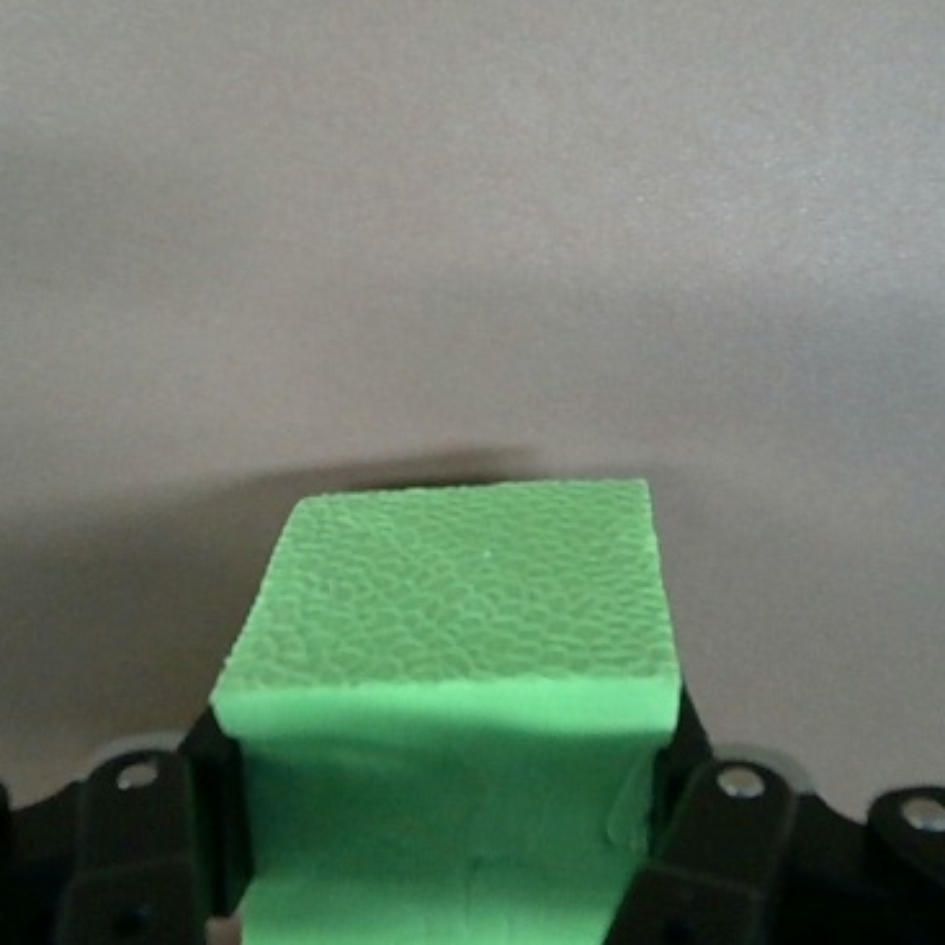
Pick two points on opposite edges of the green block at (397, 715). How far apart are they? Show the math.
Actual span ≈ 5.7 cm
Edges: (217, 715), (675, 715)
Span in the image = 675 - 217 = 458 px
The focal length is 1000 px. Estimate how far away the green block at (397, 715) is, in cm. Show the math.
Depth = focal length · actual span / span in the image = 1000 · 5.7 / 458 = 12.4 cm
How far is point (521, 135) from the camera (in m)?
0.191
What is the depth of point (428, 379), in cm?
19.5
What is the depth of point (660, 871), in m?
0.093
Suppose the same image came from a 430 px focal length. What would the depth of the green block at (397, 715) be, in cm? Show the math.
Depth = focal length · actual span / span in the image = 430 · 5.7 / 458 = 5.4 cm
